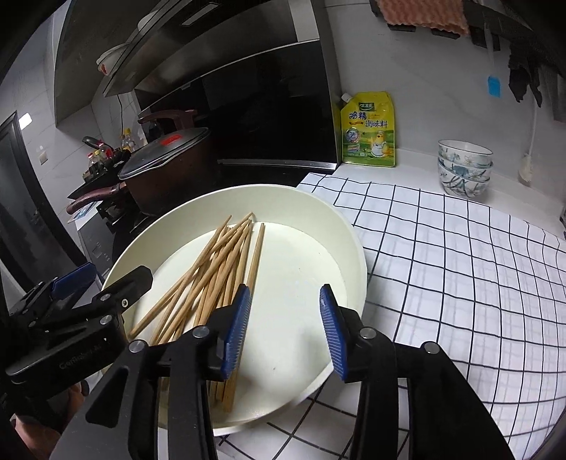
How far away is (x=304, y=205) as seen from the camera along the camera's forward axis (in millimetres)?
252

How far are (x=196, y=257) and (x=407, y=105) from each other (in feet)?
1.643

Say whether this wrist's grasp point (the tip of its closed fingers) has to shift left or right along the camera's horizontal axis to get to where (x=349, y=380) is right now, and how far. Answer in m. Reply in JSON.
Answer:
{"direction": "right", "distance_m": 0.021}

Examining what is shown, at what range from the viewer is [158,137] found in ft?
2.412

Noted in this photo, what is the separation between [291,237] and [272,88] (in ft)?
1.188

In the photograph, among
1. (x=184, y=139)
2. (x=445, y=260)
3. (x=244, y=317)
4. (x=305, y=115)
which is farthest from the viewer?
(x=305, y=115)

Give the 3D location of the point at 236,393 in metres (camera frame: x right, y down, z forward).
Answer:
(-0.040, 0.128, 0.147)

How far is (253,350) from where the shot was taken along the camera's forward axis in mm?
177

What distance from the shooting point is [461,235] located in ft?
0.808

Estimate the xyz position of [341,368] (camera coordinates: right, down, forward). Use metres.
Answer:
(0.020, 0.044, 0.064)

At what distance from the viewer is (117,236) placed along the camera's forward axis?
17.91 inches

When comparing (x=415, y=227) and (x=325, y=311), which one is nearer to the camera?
(x=325, y=311)

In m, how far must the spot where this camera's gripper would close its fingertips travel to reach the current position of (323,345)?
0.074

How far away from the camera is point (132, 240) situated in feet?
1.363

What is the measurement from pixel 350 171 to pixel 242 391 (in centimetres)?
44.5

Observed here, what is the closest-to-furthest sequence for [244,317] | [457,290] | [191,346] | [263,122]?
[191,346] → [244,317] → [457,290] → [263,122]

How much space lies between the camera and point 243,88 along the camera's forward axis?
0.431 meters

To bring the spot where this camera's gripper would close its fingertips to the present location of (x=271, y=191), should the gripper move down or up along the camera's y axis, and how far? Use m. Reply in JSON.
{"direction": "up", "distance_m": 0.100}

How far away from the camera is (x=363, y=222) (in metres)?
0.306

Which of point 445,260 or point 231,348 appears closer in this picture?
point 231,348

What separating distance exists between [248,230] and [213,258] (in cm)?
6.2

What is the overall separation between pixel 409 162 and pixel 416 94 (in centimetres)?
16.4

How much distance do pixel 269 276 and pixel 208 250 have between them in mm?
93

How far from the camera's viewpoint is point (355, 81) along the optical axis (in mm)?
371

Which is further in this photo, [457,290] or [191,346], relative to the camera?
[457,290]

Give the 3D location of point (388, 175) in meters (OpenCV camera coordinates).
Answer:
(0.222, -0.140, 0.408)

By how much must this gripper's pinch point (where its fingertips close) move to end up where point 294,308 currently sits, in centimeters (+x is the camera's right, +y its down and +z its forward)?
(0.9, 2.8, 7.4)
